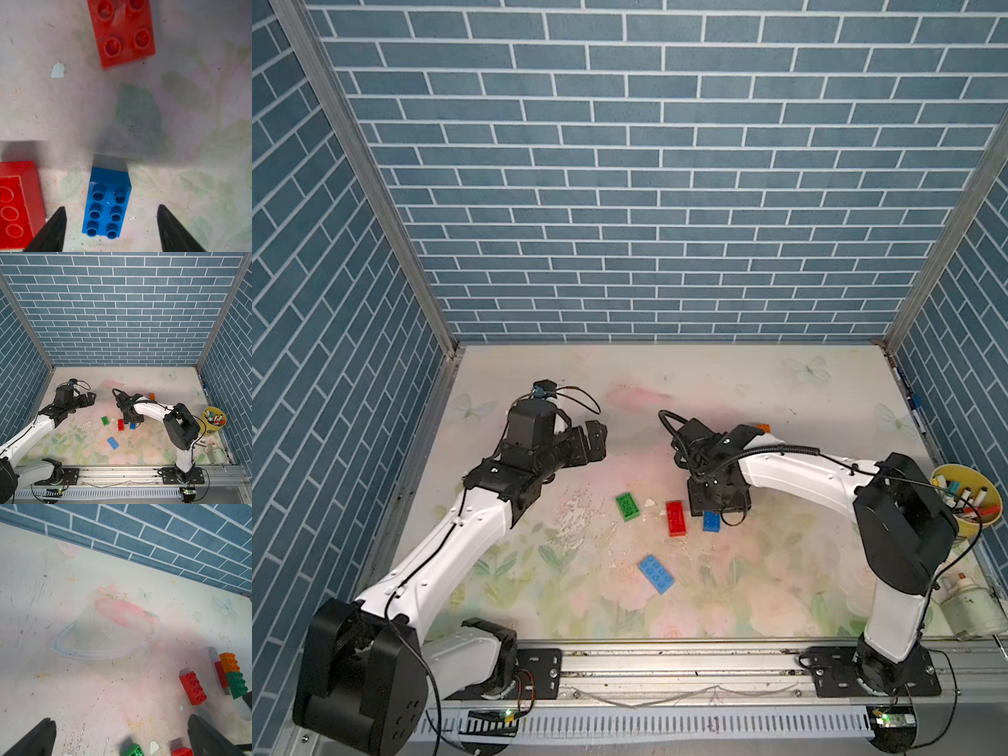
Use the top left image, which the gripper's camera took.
- Given the gripper's current pointing direction, how far ahead of the fingertips is the dark blue brick located at (106, 202)? Tell me briefly.
- 1.2 centimeters ahead.
- how far is the dark blue brick located at (106, 202) off the gripper centerline, left or right? Tell me briefly.
- Around 0.2 centimeters left.
